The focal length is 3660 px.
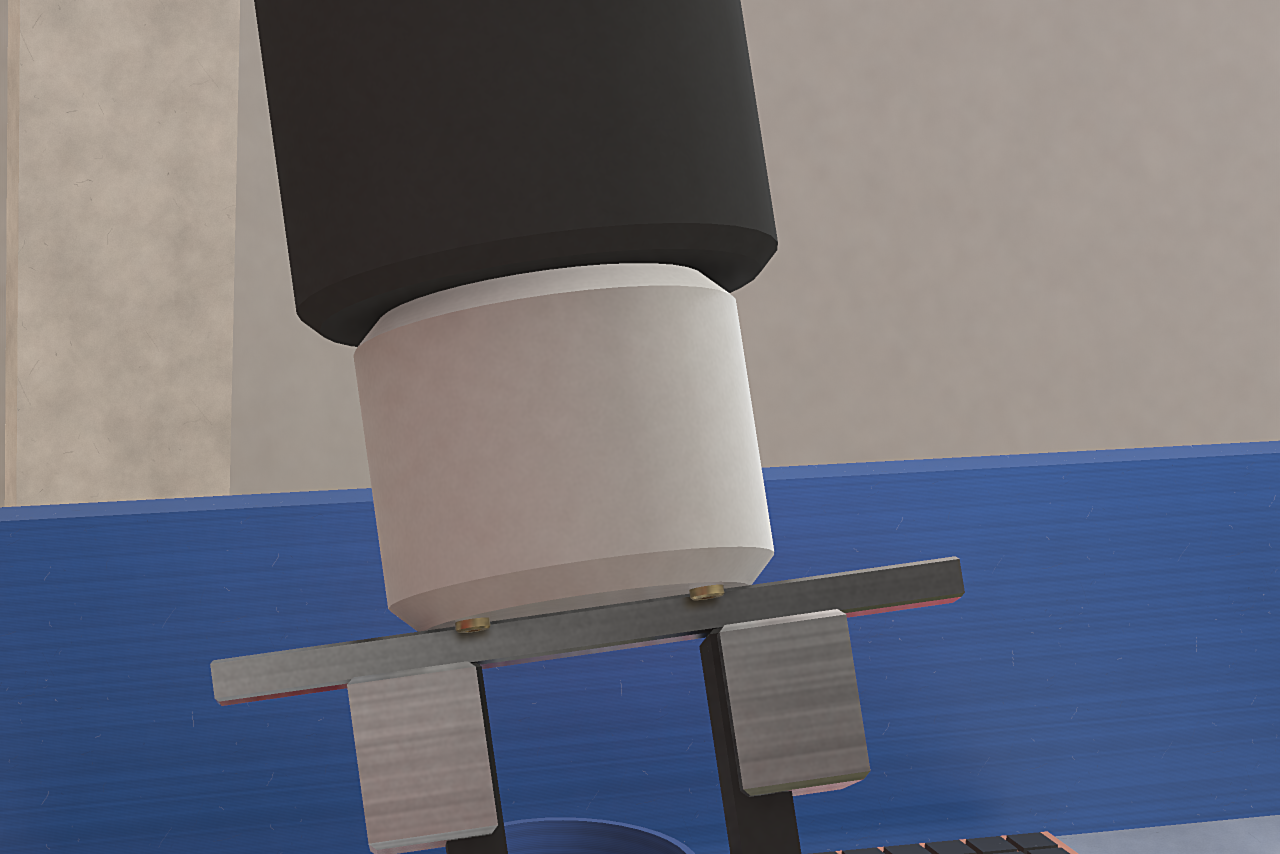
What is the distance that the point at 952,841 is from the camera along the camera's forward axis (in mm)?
1525

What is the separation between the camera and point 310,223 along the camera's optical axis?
0.525m

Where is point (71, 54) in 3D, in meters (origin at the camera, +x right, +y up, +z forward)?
(-0.559, 0.366, 3.593)

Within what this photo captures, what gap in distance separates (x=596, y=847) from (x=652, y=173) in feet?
2.517

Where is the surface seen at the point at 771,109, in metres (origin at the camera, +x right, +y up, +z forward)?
(0.132, 0.320, 3.683)

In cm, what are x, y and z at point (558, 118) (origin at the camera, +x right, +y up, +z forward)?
(-1.1, 4.3, 50.9)

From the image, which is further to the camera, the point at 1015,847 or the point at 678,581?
the point at 1015,847

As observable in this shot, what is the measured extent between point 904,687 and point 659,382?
1.040m

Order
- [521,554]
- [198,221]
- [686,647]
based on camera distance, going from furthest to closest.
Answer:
[198,221]
[686,647]
[521,554]

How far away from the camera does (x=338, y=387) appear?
13.387 ft

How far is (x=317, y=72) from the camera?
0.522m

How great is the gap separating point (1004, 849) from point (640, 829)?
1.014ft

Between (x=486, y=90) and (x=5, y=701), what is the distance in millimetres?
926

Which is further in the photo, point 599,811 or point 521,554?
point 599,811

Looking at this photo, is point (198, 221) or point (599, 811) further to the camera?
point (198, 221)

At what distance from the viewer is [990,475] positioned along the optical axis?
153.4cm

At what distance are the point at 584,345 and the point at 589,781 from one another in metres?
0.998

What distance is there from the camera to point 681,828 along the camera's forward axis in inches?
59.78

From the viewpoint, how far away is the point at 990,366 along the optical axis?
3.583 m

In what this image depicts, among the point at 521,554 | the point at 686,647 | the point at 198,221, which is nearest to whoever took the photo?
the point at 521,554

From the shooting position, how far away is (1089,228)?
11.463 ft

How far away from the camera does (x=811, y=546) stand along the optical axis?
1.510m

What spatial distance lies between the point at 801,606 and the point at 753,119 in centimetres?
7.2
